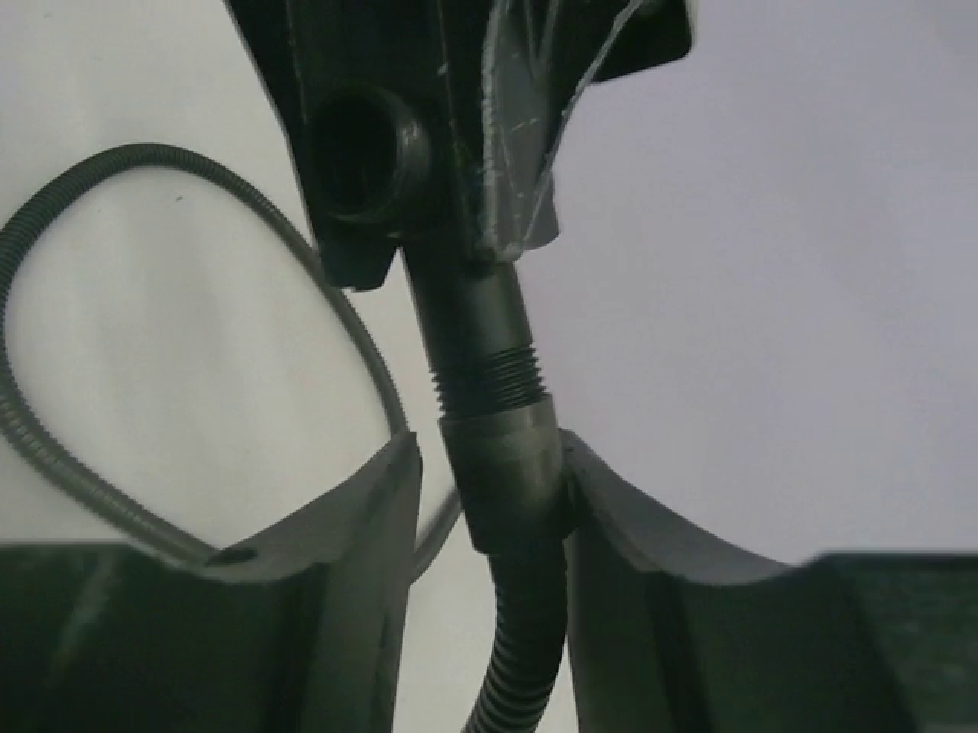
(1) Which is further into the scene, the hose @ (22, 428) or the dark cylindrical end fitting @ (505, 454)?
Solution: hose
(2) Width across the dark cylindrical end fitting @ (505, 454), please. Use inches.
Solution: 0.7
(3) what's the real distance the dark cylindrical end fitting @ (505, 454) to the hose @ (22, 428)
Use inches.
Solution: 9.9
